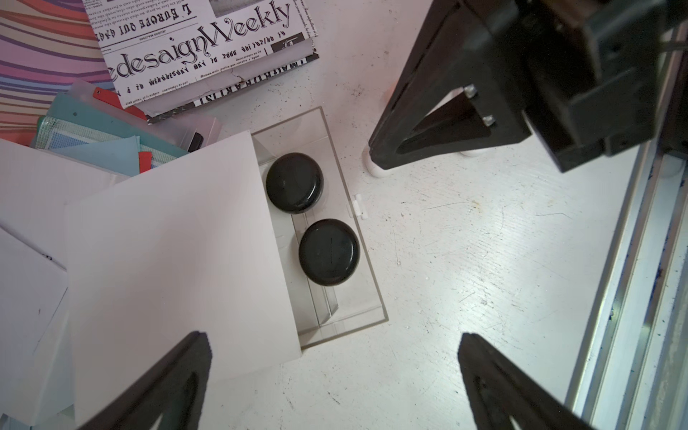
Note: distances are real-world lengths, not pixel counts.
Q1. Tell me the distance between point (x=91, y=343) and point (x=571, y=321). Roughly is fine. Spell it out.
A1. forty-four centimetres

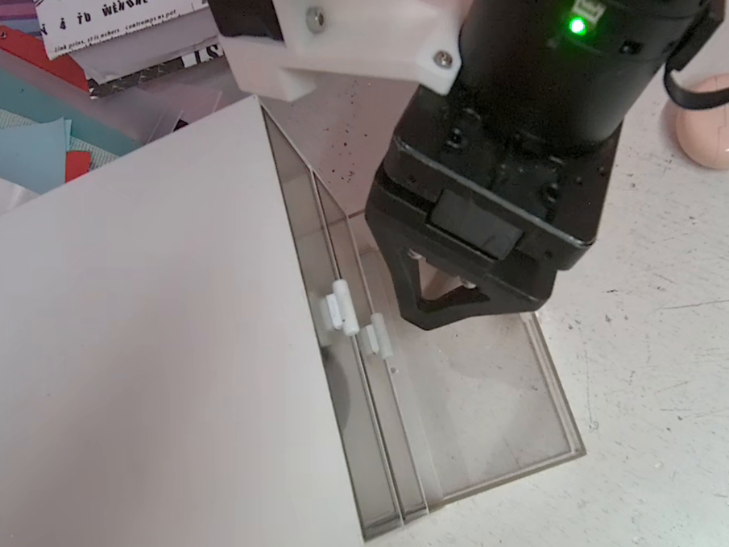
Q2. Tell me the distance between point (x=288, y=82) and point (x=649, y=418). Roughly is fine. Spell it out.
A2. twenty-three centimetres

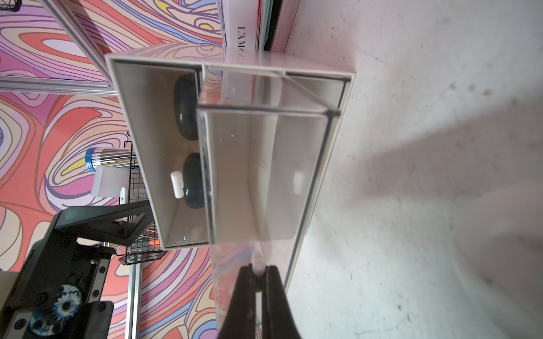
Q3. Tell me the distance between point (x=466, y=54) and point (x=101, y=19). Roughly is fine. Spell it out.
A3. seventy centimetres

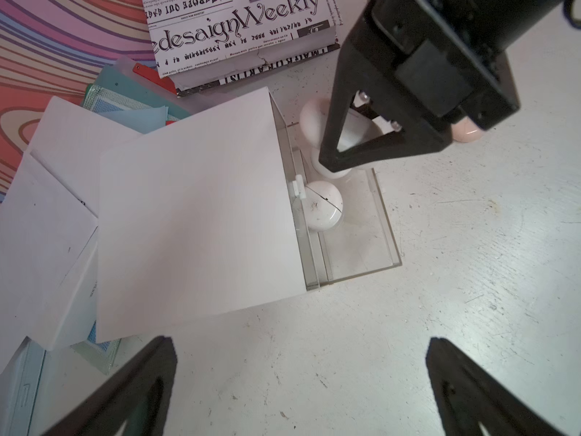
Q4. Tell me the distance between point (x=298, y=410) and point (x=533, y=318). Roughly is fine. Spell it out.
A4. twenty-six centimetres

